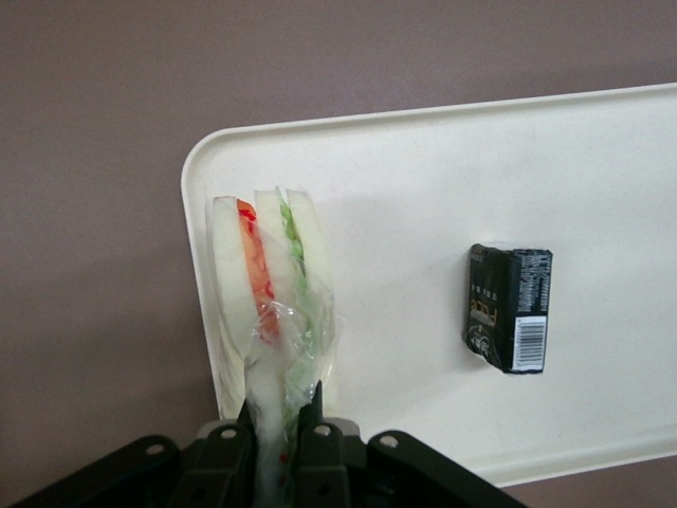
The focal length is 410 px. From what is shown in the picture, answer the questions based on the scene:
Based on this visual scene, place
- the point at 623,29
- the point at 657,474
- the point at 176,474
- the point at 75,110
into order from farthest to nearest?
the point at 657,474 > the point at 623,29 > the point at 75,110 > the point at 176,474

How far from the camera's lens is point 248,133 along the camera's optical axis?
25.6cm

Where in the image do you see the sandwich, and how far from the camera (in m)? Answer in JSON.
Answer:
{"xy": [270, 291], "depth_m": 0.146}

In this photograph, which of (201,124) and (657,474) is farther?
(657,474)

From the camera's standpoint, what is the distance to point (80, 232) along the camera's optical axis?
257 millimetres

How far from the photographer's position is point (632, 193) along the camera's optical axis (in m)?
0.289

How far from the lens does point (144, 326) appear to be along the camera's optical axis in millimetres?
268

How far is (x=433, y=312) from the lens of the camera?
0.284 m

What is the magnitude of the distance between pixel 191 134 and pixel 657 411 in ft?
1.280

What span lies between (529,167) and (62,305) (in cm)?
32.1

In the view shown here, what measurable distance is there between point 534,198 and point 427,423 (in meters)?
0.175

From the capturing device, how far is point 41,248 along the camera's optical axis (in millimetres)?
256

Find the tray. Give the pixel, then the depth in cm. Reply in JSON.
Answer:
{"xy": [423, 180], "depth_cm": 27.2}

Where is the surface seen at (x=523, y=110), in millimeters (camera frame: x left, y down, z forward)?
(-122, -100, 274)

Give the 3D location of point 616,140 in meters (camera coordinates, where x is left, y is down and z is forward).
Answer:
(-0.191, -0.083, 0.283)

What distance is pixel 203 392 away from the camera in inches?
10.89

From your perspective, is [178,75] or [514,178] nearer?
[178,75]

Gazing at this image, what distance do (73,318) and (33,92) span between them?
0.140m

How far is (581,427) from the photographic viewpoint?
0.305 metres
